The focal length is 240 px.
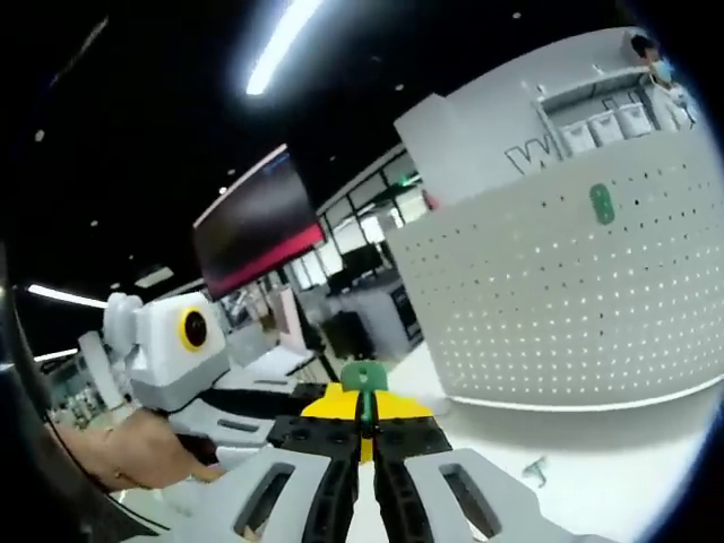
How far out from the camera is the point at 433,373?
571mm

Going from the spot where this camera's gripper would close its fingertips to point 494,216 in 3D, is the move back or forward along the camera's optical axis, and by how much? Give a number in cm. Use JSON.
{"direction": "forward", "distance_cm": 14.0}

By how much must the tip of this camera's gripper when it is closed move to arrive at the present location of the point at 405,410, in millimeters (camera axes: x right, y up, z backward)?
(4, 4, 44)

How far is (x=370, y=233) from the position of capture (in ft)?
15.31

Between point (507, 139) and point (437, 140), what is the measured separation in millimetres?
847

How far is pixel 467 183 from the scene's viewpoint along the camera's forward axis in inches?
94.51

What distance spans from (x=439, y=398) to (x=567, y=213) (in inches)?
17.28

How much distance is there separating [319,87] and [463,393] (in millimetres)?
2585

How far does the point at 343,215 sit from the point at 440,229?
4.93 metres

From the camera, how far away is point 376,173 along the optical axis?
13.275 ft

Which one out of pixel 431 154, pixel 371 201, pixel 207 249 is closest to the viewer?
pixel 207 249

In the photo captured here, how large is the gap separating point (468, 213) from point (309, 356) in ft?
2.14

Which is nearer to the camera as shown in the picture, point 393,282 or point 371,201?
point 393,282

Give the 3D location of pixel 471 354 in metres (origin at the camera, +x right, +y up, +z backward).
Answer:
(0.180, -0.129, -0.372)

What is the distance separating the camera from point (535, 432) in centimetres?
25.1

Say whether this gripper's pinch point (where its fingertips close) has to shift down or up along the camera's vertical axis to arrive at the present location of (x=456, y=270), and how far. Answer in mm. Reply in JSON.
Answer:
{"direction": "up", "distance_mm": 68}

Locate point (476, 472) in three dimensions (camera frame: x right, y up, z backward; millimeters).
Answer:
(30, -52, -44)

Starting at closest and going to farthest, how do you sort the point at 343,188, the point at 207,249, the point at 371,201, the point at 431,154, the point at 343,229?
the point at 207,249 → the point at 431,154 → the point at 371,201 → the point at 343,188 → the point at 343,229

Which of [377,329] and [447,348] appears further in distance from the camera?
[377,329]

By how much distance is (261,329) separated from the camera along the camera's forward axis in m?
4.16

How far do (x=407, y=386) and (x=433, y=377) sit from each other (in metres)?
0.07

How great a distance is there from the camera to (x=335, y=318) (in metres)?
2.58

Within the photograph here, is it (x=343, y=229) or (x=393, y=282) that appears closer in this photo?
(x=393, y=282)

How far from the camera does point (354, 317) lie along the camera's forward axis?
8.744ft

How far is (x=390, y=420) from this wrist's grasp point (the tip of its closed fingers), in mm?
52

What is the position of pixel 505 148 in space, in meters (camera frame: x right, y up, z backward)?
(1.512, 1.430, -2.010)

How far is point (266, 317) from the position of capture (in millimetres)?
4281
